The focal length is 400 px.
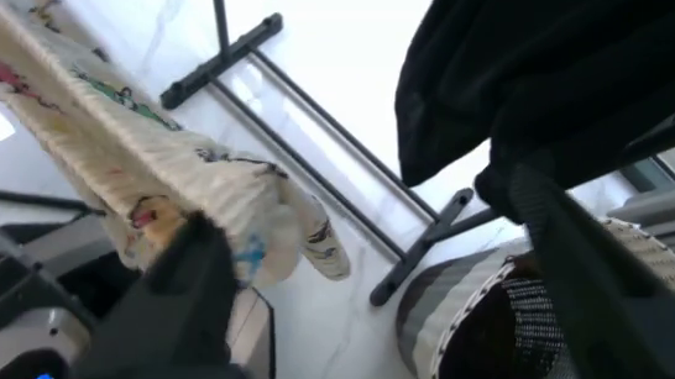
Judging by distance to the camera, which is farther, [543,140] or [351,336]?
[351,336]

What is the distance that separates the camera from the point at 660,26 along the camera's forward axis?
10.31 inches

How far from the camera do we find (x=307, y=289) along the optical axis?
938 mm

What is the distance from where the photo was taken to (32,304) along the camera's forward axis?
43.0 centimetres

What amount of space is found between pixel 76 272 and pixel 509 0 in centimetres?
70.3

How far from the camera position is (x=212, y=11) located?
1095mm

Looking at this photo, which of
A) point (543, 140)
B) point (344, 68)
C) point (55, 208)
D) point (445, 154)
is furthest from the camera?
point (344, 68)

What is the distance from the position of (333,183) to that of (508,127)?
689 mm

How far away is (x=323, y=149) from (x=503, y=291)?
57.5 centimetres

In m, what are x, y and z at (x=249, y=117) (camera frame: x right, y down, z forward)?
(-0.222, -0.183, 1.027)

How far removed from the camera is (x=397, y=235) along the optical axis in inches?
39.97

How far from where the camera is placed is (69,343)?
41.0 centimetres

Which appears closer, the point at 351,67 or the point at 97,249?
the point at 97,249

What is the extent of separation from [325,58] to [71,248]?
766mm

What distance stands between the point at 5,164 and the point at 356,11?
37.68 inches

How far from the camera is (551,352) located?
0.859 metres

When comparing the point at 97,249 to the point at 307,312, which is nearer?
the point at 97,249

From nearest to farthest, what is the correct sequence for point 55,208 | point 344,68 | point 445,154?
point 445,154 → point 55,208 → point 344,68

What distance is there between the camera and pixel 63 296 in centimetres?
44.7

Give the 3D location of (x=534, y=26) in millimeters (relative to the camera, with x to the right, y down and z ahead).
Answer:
(179, -149, 355)

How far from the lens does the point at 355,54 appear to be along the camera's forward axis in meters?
1.144

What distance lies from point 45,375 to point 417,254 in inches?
29.43

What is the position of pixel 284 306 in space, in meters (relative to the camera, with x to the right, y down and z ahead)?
(-0.118, 0.265, 0.920)
